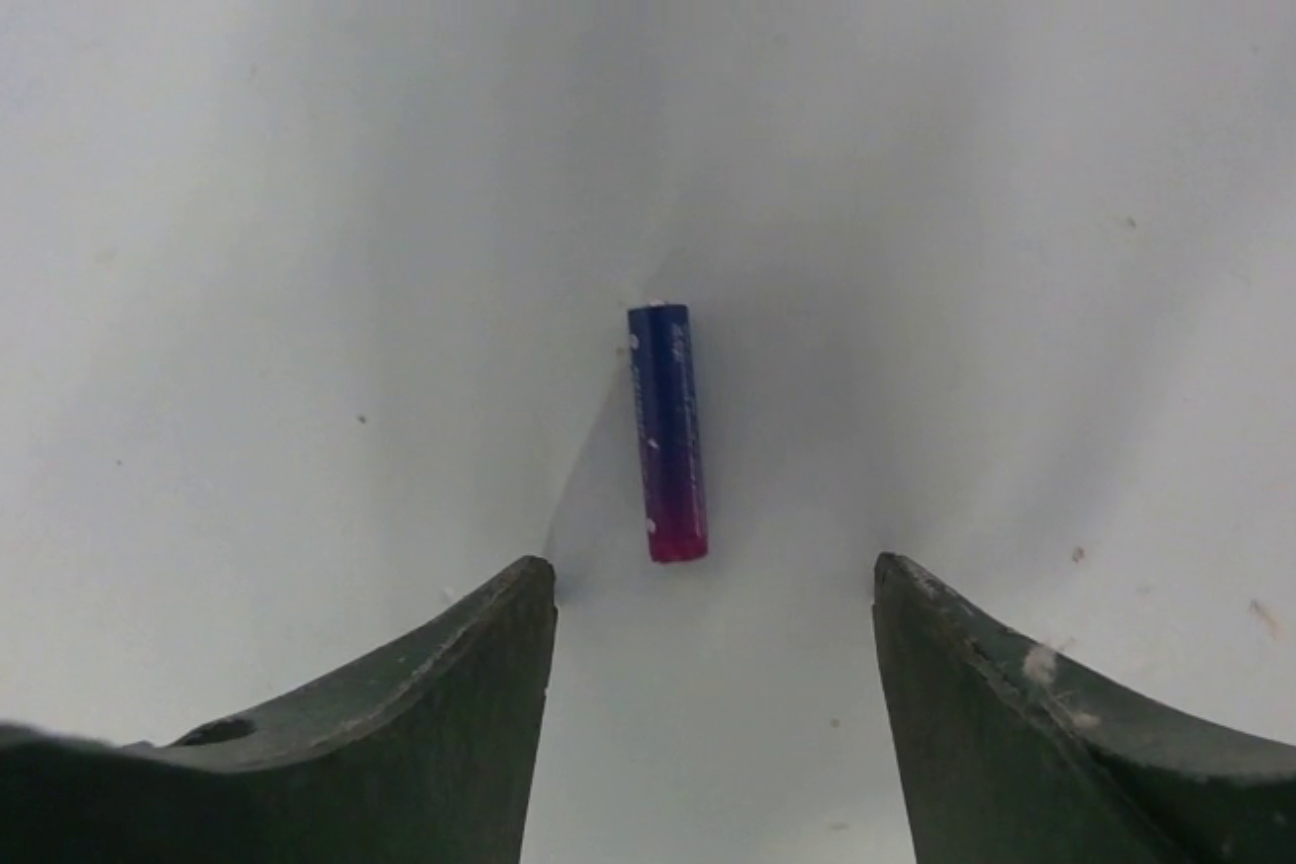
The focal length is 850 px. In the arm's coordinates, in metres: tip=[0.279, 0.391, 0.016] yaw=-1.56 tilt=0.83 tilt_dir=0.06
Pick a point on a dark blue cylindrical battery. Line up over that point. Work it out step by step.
Dark blue cylindrical battery: pixel (657, 325)
Going straight down, the gripper lands at: (712, 573)
Offset right in the picture: about -0.009 m
Offset up in the picture: about 0.043 m
Picture right, in the arm's axes = (cos(yaw), sin(yaw)) = (cos(-1.56), sin(-1.56)) = (0.011, -1.000)
Picture up, in the arm's axes = (-sin(yaw), cos(yaw)) = (1.000, 0.011)
Move = offset right * picture right + offset up * picture up = -0.009 * (0.011, -1.000) + 0.043 * (1.000, 0.011) = (0.043, 0.009) m
Goal = tip + move = (0.279, 0.391) + (0.043, 0.009) = (0.322, 0.400) m
Length of the move = sqrt(0.043^2 + 0.009^2) = 0.044 m
Lined up already (within 0.02 m)? 0.044 >= 0.02, so no
